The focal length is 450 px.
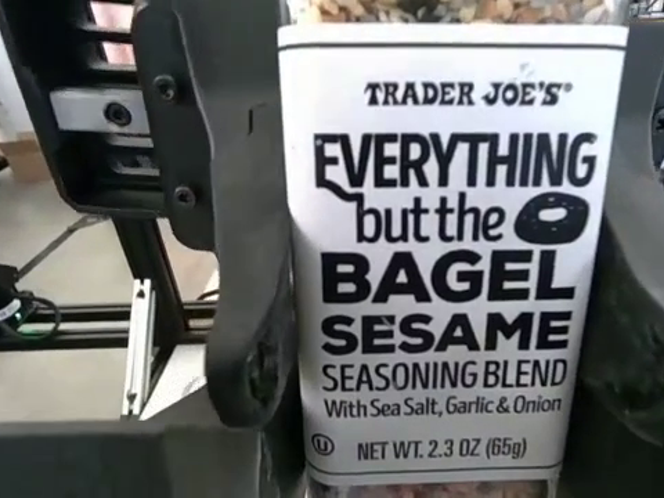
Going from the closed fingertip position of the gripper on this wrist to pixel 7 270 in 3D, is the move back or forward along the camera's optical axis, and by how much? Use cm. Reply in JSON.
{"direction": "forward", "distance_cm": 50.1}

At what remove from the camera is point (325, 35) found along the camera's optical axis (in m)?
0.057

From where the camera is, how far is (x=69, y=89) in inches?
4.42

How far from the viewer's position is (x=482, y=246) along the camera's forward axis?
6.4 cm

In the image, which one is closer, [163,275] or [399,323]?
[399,323]

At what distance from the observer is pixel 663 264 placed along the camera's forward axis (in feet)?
0.186

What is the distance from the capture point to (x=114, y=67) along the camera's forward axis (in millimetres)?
115

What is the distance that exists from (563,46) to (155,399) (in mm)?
567

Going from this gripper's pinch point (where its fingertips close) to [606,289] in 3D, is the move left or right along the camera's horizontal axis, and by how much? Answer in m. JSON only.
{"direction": "right", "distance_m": 0.020}

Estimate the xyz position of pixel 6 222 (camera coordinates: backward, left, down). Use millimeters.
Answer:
(-3232, 2220, -185)

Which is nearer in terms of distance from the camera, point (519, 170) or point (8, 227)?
point (519, 170)

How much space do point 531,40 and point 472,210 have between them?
0.079 feet

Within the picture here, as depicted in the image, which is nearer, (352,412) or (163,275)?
(352,412)

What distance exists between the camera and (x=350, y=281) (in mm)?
67

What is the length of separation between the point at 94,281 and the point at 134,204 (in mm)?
2673

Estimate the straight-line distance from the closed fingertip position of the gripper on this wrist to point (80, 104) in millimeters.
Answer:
97

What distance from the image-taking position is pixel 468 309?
6.5cm

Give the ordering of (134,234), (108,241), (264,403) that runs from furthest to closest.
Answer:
(108,241) → (134,234) → (264,403)

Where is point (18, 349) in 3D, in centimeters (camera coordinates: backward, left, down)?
(-63.3, 42.0, 13.5)

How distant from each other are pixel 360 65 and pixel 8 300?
0.719m

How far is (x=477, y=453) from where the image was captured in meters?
0.072

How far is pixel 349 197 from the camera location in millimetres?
63

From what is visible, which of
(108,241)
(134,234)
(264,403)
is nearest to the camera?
(264,403)

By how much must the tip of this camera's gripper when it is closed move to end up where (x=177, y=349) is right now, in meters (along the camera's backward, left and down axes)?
(-0.501, 0.222, 0.113)

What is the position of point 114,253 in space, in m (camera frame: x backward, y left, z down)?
(-2.766, 1.286, 0.029)

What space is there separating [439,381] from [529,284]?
0.020 m

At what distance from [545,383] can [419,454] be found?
2.3 cm
